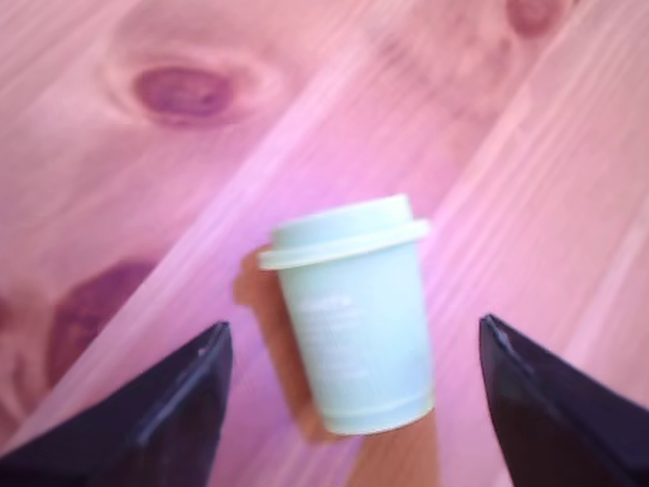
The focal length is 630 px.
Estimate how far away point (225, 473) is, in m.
0.136
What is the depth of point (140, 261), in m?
0.144
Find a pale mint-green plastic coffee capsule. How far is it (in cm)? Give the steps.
Location: (346, 261)
Opposite edges: (335, 210), (390, 427)
Span in pixels = √((390 − 335)² + (427 − 210)²) = 224 px
Real span ≈ 4.6 cm
Distance from the camera = focal length × real span ÷ span in pixels = 630 × 4.6 ÷ 224 = 12.9 cm
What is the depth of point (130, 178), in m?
0.148
